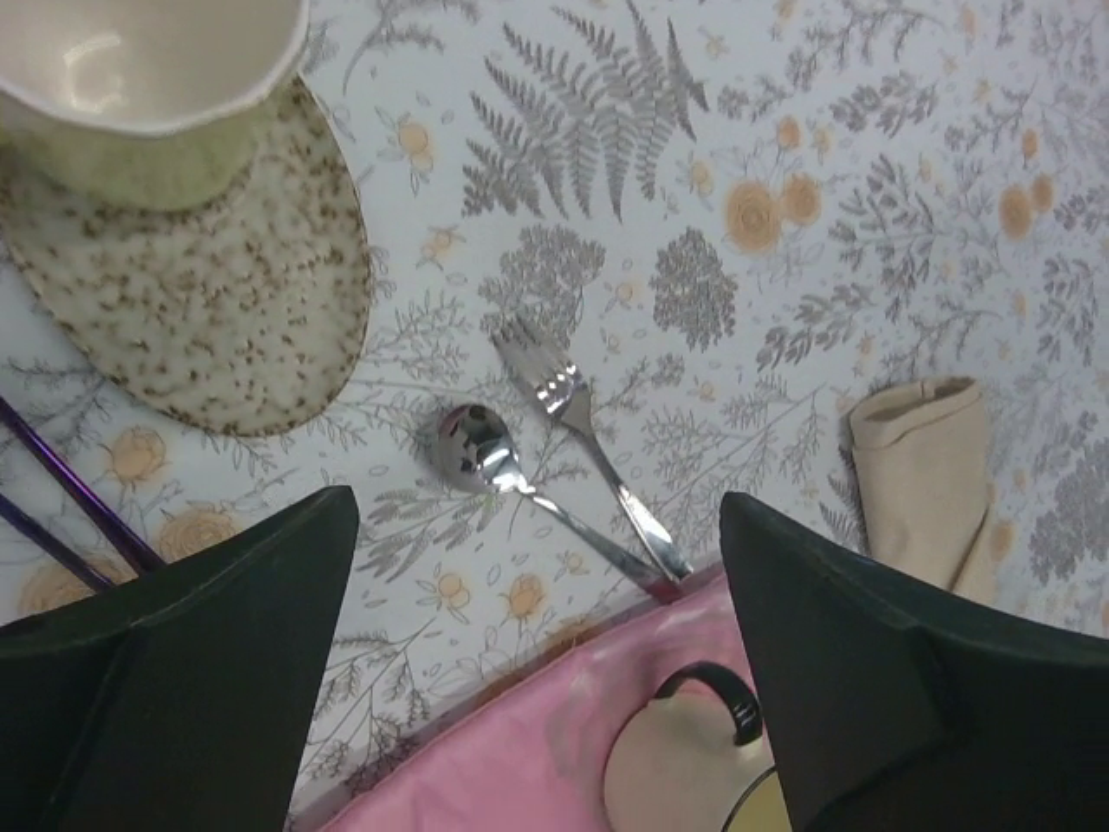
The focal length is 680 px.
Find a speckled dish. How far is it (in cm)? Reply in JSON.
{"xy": [220, 311], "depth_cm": 25.0}
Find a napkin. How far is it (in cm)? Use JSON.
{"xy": [922, 432], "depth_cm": 40.8}
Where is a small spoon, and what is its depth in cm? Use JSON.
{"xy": [479, 460], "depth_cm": 28.3}
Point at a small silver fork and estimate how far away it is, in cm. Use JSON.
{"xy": [544, 368], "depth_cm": 31.5}
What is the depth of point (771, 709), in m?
0.12
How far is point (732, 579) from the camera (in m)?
0.14
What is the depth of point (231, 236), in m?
0.25
